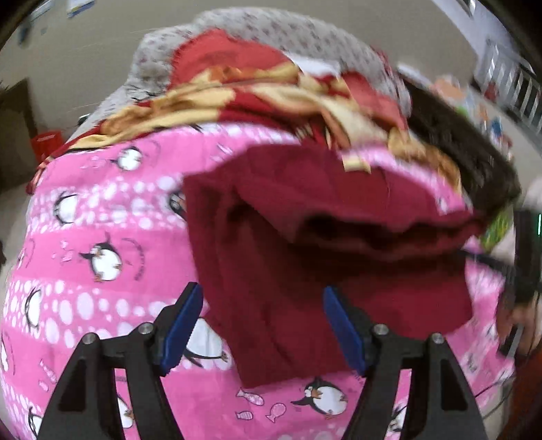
As far as I can tell, point <266, 75> is 16 in from the camera.
The distance between the camera and point <212, 113> comes out to 11 in.
As the crow flies, point <298, 277> to point <212, 113> is 10 in.
The distance between the camera and point <393, 280> comes out to 8 in.
Measured point to point, point <266, 75> and point <365, 114> are 9 in apart.
Looking through the camera, point <273, 409> is about 5 in away.
Measured from the camera, point <365, 114> is 15 in away.
